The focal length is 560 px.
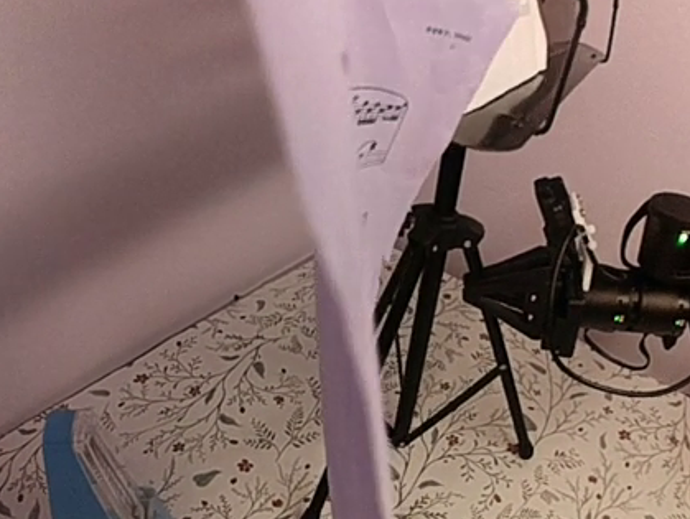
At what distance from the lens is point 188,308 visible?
30.51 inches

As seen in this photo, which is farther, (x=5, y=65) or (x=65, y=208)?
(x=65, y=208)

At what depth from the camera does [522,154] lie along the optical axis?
808 millimetres

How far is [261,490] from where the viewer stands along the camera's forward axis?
0.557 m

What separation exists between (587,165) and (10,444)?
0.849 m

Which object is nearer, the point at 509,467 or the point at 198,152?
the point at 509,467

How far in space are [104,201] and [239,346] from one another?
27.0cm

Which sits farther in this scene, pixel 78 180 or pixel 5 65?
pixel 78 180

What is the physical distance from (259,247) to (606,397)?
55.6 cm

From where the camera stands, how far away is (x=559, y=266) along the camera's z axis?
1.404 feet

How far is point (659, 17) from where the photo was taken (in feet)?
1.979

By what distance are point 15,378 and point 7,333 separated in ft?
0.201

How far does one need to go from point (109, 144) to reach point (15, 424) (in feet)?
1.172

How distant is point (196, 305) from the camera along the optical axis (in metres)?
0.786

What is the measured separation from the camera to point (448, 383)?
0.715 m

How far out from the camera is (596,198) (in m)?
0.761

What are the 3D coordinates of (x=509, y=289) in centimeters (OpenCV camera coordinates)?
(14.2, 2.5, 46.8)

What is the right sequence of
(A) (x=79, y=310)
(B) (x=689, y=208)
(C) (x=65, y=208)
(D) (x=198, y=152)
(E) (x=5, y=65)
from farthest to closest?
(D) (x=198, y=152), (A) (x=79, y=310), (C) (x=65, y=208), (E) (x=5, y=65), (B) (x=689, y=208)

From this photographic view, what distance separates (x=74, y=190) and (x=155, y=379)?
26.3 cm

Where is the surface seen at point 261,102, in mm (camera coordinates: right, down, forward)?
(-115, -213, 741)

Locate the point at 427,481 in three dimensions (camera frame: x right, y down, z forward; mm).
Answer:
(90, 244, 579)

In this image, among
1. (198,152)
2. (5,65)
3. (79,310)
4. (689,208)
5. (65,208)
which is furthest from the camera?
(198,152)

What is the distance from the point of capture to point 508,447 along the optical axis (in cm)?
62.3
